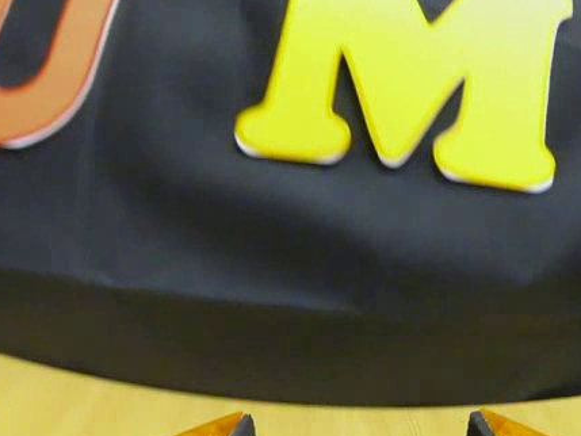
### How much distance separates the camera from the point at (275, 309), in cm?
~46.0 centimeters

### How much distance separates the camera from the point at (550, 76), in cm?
~40.1 centimeters

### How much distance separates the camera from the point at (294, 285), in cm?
~45.1 centimeters

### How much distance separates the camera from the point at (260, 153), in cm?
~41.2 centimeters

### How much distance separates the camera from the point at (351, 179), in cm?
~42.7 centimeters

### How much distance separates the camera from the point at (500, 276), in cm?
~44.3 centimeters

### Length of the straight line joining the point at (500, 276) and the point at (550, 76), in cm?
~27.2 centimeters

